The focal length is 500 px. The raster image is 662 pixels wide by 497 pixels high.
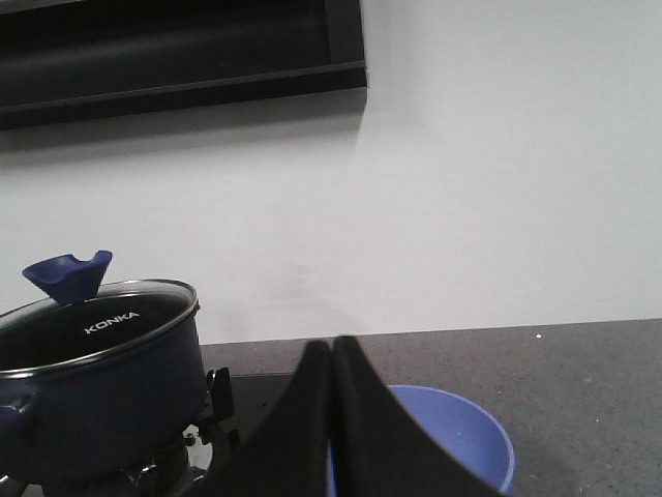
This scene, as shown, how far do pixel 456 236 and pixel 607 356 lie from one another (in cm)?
20.6

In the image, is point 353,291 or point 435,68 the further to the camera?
point 353,291

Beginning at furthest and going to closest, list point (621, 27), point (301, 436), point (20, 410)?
point (621, 27) > point (20, 410) > point (301, 436)

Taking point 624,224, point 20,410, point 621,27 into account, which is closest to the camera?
point 20,410

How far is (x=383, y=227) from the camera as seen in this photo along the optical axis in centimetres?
62.7

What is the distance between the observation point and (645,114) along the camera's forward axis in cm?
55.6

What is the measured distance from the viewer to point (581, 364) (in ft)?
1.756

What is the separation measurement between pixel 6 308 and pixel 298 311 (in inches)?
16.14

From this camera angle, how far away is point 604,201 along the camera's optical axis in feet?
1.930

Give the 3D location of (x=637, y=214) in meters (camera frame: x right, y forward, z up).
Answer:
(0.348, 0.588, 0.026)

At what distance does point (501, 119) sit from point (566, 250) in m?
0.176

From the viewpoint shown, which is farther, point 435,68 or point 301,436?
point 435,68

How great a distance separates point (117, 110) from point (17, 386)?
0.329m

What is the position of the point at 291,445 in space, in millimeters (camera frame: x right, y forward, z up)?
(-6, 72, -29)

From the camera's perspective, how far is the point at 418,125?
0.589m

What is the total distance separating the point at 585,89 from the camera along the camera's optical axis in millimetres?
556

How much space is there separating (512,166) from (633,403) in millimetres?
273

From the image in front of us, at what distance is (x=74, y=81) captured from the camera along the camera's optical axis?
0.572 meters

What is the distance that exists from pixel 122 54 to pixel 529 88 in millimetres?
449

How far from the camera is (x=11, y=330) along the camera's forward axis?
37.6cm

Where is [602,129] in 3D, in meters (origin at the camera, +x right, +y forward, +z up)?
(0.296, 0.566, 0.119)

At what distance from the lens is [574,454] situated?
1.335 feet

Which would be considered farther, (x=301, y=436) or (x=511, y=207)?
(x=511, y=207)
